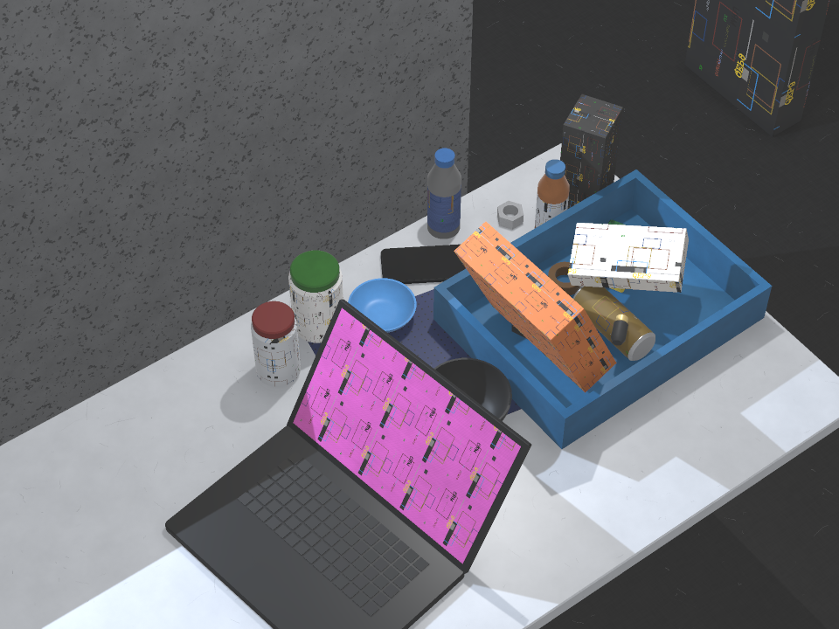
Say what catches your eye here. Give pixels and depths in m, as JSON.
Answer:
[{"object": "box", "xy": [590, 147], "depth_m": 2.604}]

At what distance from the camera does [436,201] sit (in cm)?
263.9

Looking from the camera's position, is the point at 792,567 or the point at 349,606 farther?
the point at 792,567

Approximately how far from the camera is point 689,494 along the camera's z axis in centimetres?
240.1

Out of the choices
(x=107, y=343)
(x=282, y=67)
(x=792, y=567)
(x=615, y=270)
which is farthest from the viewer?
(x=792, y=567)

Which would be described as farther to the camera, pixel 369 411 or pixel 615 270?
pixel 615 270

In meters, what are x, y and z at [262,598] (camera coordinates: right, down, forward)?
(-0.208, 0.378, 2.282)

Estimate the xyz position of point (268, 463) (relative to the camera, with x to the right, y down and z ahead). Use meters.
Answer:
(-0.212, 0.210, 2.419)

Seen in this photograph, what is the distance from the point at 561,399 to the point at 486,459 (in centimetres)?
27.5

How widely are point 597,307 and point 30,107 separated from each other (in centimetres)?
87.6

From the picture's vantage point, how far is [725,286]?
2620mm

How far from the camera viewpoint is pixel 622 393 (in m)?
2.455

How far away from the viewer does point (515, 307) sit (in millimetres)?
2369

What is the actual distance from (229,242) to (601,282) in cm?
72.8

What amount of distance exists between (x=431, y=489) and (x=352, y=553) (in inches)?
5.40

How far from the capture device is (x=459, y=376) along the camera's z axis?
2495 mm

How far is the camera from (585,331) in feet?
7.756

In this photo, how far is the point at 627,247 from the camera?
2.539 metres
